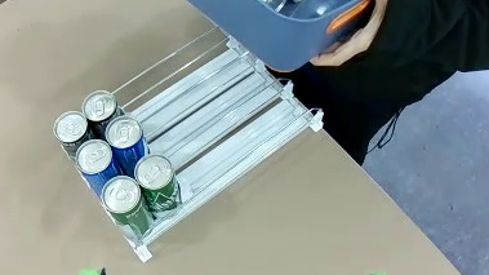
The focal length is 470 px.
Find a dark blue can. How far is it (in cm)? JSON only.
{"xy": [124, 132], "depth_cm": 63.3}
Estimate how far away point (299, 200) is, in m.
0.735
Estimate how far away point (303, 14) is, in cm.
57.8
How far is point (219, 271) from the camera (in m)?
0.687
